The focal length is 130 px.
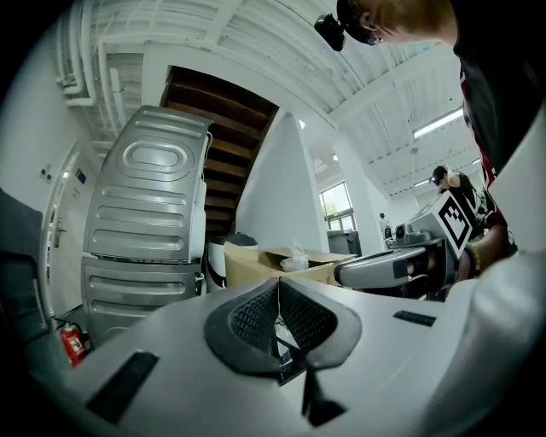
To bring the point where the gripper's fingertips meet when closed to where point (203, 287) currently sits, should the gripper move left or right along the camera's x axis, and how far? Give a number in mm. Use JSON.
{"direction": "left", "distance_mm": 332}

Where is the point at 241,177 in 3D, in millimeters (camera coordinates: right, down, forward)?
(-462, -563, 1750)

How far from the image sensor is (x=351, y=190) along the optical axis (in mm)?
1505

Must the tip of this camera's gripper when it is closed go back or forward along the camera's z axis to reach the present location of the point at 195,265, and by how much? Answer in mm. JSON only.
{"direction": "forward", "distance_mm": 355}

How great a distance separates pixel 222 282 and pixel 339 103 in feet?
8.354

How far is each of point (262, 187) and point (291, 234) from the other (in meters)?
0.836

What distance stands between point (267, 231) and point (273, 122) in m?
1.361

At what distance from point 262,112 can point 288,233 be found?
145.4 cm

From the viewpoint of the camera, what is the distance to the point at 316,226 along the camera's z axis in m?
0.935

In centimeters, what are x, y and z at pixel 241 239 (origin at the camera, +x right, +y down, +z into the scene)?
(-33.5, 23.3, 128.8)

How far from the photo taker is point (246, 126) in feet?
4.582

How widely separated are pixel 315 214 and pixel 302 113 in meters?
1.233

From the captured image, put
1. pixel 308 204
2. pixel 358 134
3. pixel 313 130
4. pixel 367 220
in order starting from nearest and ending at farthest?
pixel 308 204 < pixel 367 220 < pixel 313 130 < pixel 358 134

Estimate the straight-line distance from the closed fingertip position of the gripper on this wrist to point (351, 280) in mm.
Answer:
79

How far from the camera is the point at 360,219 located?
1383 millimetres

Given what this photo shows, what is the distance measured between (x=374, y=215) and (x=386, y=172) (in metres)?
2.774

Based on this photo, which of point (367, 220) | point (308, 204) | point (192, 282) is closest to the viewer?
point (192, 282)

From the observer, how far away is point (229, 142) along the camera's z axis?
4.806 feet

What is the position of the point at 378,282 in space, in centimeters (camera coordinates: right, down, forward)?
(10.8, 6.8, 10.3)

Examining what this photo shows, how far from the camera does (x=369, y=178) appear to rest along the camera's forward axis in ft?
8.633

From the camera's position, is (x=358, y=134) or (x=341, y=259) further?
(x=358, y=134)

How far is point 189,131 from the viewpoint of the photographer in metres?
0.569

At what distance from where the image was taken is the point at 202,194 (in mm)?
694

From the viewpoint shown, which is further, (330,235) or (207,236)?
(207,236)

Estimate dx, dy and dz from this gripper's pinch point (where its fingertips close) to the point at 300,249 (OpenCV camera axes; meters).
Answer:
(0.127, 0.111, 0.511)

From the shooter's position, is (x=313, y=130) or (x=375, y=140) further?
(x=375, y=140)

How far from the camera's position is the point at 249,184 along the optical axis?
2.061m
